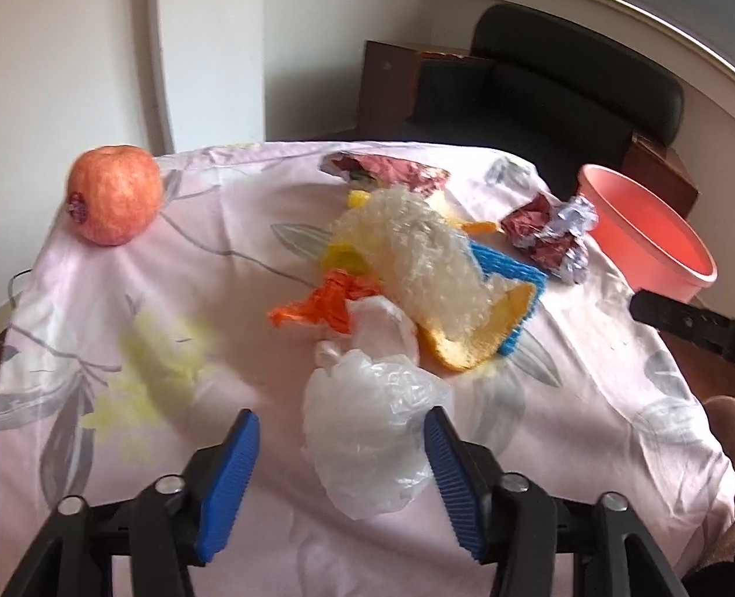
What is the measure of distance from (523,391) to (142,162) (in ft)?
0.99

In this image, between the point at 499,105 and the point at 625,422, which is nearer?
the point at 625,422

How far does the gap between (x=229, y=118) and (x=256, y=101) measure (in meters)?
0.09

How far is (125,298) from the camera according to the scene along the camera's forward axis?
0.19 metres

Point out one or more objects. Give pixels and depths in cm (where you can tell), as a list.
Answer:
- orange scrap (315,305): 16.9 cm
- apple (115,193): 19.8 cm
- crumpled clear plastic bag (373,430)
- worktop (73,302): 18.5 cm
- crumpled foil wrapper (550,235): 26.5 cm

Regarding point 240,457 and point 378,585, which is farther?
point 378,585

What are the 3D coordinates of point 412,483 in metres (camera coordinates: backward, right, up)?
(-0.118, 0.017, -0.067)

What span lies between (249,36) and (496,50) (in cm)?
85.8

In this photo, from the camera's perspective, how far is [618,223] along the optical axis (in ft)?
0.98

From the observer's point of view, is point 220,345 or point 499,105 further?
point 499,105

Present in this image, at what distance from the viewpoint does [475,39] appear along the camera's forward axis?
104.2 cm

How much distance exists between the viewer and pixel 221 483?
0.07 m

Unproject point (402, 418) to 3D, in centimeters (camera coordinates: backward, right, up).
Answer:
(-11.6, 1.2, -4.0)

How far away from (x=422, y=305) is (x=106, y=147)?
0.27m

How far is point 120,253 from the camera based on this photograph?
0.731ft

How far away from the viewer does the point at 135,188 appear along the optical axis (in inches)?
8.31

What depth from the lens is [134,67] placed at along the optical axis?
60.8 cm

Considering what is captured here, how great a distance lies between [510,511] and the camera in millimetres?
66
